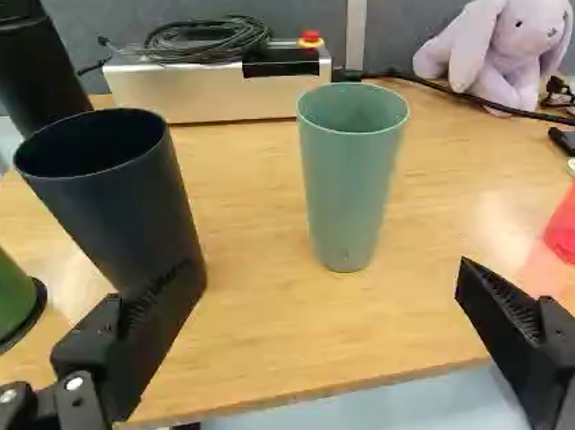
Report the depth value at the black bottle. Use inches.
10.5 inches
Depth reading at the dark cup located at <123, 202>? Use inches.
7.6 inches
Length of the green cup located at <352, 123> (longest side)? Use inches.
6.9 inches
